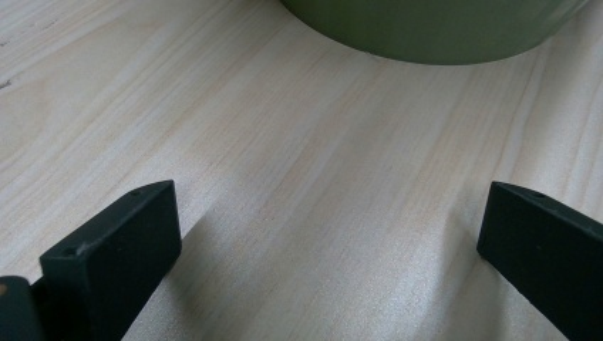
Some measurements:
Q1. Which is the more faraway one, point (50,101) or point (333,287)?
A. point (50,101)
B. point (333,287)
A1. A.

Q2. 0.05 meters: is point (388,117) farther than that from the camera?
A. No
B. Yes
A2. B.

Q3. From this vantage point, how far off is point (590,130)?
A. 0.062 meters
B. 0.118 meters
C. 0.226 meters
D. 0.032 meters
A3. B.

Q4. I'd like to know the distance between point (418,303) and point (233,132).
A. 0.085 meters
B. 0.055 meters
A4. A.

